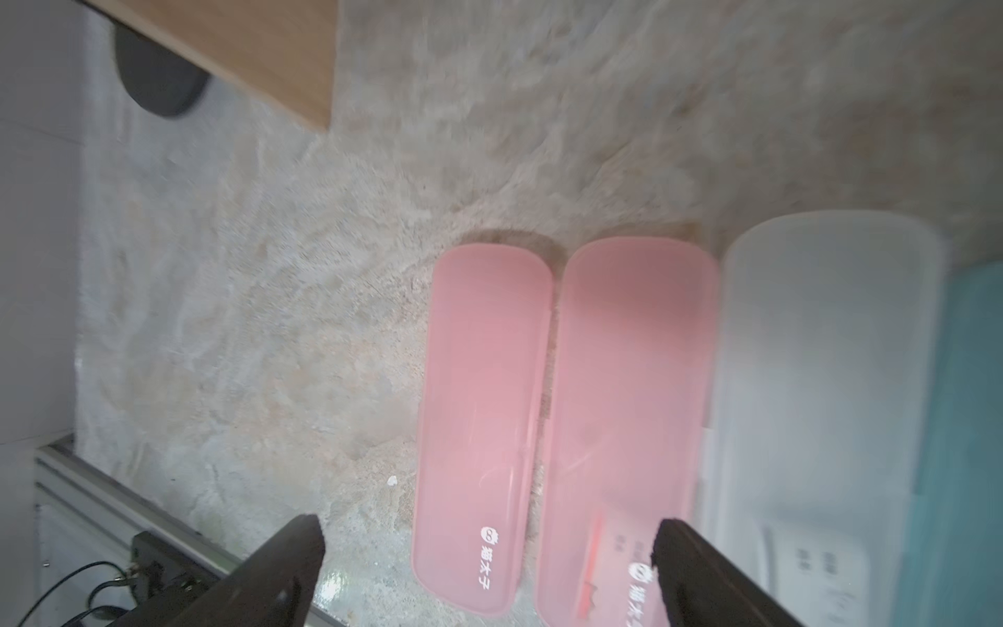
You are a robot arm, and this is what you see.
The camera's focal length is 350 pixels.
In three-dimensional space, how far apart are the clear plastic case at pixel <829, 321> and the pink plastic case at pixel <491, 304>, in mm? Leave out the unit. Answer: 171
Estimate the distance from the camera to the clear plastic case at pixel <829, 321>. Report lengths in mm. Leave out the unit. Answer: 167
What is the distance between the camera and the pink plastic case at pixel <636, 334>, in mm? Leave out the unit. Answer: 194
